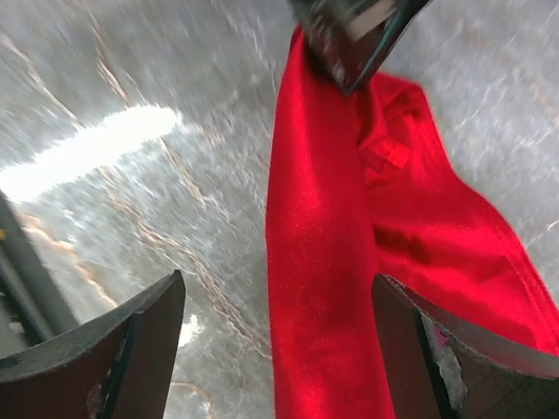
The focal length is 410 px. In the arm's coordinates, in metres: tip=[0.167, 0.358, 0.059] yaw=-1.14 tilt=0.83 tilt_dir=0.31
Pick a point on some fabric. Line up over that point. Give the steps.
Fabric: at (367, 199)
Spot straight below the gripper: (266, 267)
Offset right in the image: about 0.048 m
Offset up in the image: about 0.032 m
Image right, in the arm's axes = (cos(yaw), sin(yaw)) = (cos(-1.14), sin(-1.14)) = (0.418, -0.909)
Image up, in the arm's axes = (-sin(yaw), cos(yaw)) = (0.909, 0.418)
Move = offset right * image right + offset up * image up = 0.048 * (0.418, -0.909) + 0.032 * (0.909, 0.418) = (0.049, -0.030) m
Goal = tip + move = (0.167, 0.358) + (0.049, -0.030) = (0.216, 0.328) m
Length of the move = sqrt(0.049^2 + (-0.030)^2) = 0.057 m
Lined up to begin with (within 0.02 m)? 0.057 >= 0.02, so no
